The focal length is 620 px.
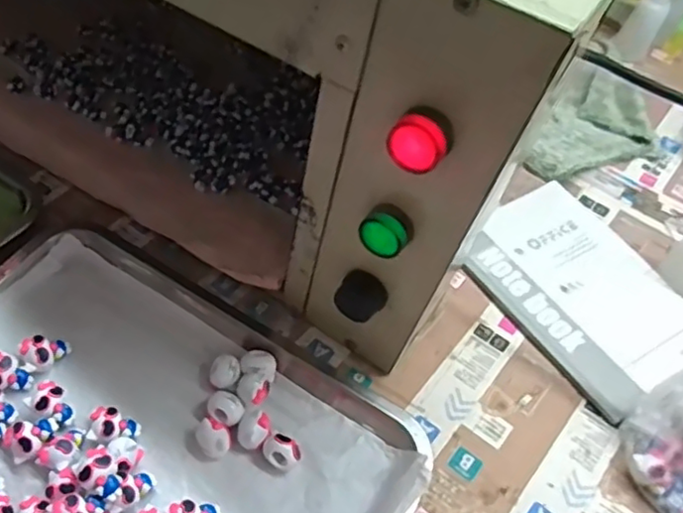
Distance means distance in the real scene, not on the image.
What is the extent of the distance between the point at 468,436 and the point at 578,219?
0.791ft

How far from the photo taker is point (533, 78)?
27.9 cm

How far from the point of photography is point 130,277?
0.476 m

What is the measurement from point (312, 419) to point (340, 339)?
0.226 feet

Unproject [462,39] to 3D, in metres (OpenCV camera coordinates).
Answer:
(0.047, -0.089, 0.286)

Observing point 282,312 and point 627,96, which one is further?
point 627,96

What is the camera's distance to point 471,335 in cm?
51.0

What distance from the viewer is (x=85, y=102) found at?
0.575m

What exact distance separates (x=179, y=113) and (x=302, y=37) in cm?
28.2

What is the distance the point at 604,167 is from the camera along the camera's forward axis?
64.7 cm

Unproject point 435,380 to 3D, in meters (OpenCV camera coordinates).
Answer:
(0.068, 0.096, 0.479)

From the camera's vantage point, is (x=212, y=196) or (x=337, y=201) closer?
(x=337, y=201)

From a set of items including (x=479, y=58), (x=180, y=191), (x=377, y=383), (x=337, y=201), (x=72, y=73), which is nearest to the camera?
(x=479, y=58)

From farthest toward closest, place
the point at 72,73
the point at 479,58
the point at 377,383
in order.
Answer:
the point at 72,73 > the point at 377,383 > the point at 479,58

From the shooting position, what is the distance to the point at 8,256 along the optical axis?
45.3 centimetres

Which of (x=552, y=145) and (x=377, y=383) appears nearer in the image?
(x=377, y=383)

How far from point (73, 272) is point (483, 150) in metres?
0.320

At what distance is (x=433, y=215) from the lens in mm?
355

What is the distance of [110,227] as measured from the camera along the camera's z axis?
508mm

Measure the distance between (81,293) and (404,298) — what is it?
0.810 feet

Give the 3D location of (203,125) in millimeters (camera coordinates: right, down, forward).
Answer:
(-129, -117, 570)

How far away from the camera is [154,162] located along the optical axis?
0.546 m

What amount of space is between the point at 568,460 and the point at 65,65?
22.13 inches
